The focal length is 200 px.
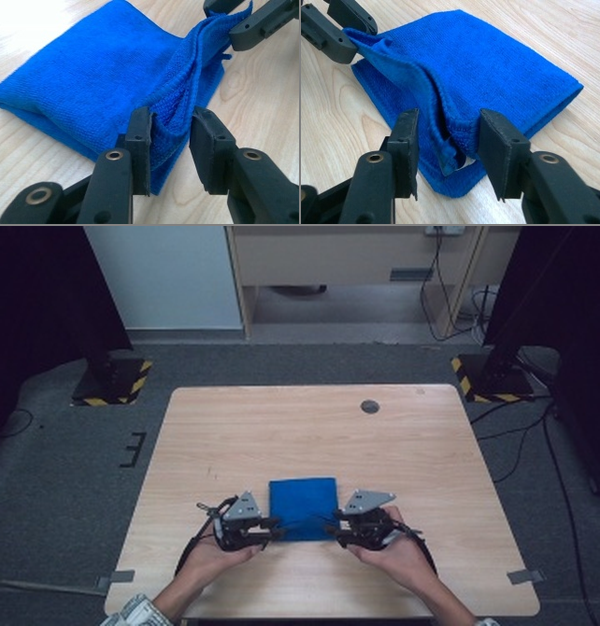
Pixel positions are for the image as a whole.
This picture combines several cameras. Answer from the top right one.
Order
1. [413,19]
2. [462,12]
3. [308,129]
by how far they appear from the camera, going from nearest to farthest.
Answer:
[308,129] < [462,12] < [413,19]

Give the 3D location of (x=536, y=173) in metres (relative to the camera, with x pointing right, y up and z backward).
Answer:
(0.026, -0.018, -0.063)

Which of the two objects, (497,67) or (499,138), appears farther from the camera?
(497,67)

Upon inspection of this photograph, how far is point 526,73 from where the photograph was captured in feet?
0.553

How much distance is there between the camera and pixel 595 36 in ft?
0.782

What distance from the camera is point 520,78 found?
167 mm

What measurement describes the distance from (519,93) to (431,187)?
95 mm

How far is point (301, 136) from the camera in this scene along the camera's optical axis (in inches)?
6.06

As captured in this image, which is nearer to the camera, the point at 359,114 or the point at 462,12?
the point at 359,114

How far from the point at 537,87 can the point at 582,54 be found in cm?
10.0

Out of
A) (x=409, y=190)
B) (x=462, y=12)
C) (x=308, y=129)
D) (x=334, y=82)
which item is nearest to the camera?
(x=409, y=190)

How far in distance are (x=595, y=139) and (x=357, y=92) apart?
202 millimetres

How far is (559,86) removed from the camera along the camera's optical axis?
0.160 m

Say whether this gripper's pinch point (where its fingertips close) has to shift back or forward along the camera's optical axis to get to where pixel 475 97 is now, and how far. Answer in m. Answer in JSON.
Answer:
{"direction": "forward", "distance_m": 0.043}

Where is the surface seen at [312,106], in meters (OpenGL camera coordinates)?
(-0.124, 0.005, -0.171)

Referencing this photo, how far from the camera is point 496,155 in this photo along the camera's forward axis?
79mm

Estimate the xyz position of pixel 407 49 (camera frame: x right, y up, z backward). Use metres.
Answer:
(-0.040, 0.057, -0.182)

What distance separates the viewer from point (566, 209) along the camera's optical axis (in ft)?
0.161

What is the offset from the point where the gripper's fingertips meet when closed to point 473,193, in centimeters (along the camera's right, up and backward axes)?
(1.7, -4.9, -2.7)

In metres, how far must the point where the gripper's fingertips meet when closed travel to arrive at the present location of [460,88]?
0.054

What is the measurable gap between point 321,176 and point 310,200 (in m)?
0.107

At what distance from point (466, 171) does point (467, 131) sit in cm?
5.3

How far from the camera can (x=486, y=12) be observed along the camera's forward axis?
0.258 m

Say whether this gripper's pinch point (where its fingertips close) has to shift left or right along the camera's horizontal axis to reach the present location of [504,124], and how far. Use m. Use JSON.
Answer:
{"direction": "right", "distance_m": 0.023}

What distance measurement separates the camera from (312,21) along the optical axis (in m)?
0.125

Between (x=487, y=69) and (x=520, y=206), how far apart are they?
0.104 metres

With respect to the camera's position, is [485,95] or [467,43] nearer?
[485,95]
